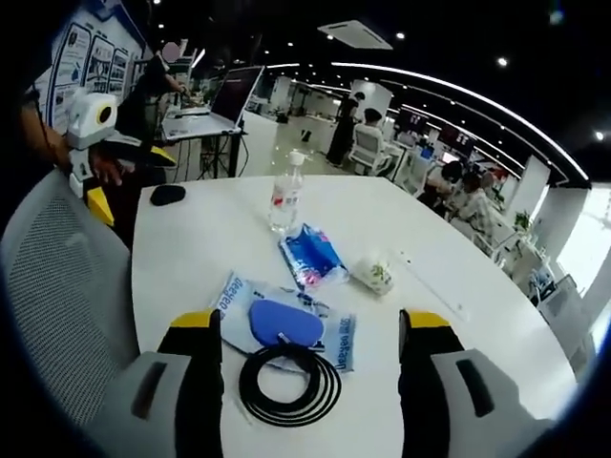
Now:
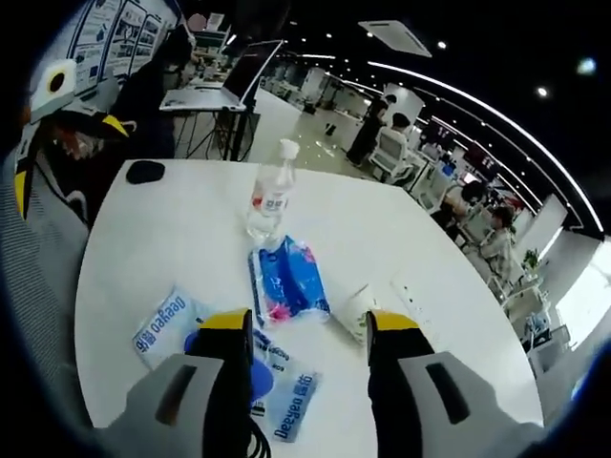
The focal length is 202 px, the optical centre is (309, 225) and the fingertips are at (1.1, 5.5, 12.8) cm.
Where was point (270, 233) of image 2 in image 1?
[289, 225]
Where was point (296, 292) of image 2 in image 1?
[322, 262]
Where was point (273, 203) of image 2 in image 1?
[291, 200]
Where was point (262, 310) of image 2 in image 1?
[299, 278]
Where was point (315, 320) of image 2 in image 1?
[339, 280]
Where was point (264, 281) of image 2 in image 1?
[296, 259]
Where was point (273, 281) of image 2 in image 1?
[302, 258]
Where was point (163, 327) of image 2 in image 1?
[230, 304]
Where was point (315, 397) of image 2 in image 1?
[356, 331]
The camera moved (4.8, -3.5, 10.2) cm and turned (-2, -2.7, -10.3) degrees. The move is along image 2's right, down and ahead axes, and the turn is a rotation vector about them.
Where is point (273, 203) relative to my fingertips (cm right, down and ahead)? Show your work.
Match in image 1: (291, 200)
Lens distortion: small
With the camera's turn undone = (291, 200) rotated by (2, 2.7, 10.3) degrees = (306, 191)
Parallax in x = 306 - 273 = 33 px
Pixels from centre = 306 - 309 = -3 px
Depth = (focal length * move right - pixels from centre * move ahead) / parallax = (202 * 4.8 - (-3) * 10.2) / 33 = (969.6 - (-30.6)) / 33 = 1000.2 / 33 = 30.3 cm
Right of the camera = (x - centre x) * depth / focal length = (273 - 309) * 30.3 / 202 = -5.4 cm
Down from the camera = (y - centre y) * depth / focal length = (203 - 225) * 30.3 / 202 = -3.3 cm
Offset = (right, down, depth) - fingertips = (-5.4, -3.3, 30.3) - (1.1, 5.5, 12.8) = (-6.5, -8.8, 17.5) cm
Is that point where the fingertips would close? no
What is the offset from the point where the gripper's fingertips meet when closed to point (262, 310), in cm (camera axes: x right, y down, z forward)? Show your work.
Match in image 1: (299, 278)
Lens distortion: too large to triangulate
Depth ~ 24.8 cm
Right of the camera ~ -6.3 cm
Down from the camera ~ 11.5 cm
Offset = (right, down, depth) - fingertips = (-6.3, 11.5, 24.8) - (1.1, 5.5, 12.8) = (-7.4, 6.0, 12.0) cm
Is that point where the fingertips would close? no
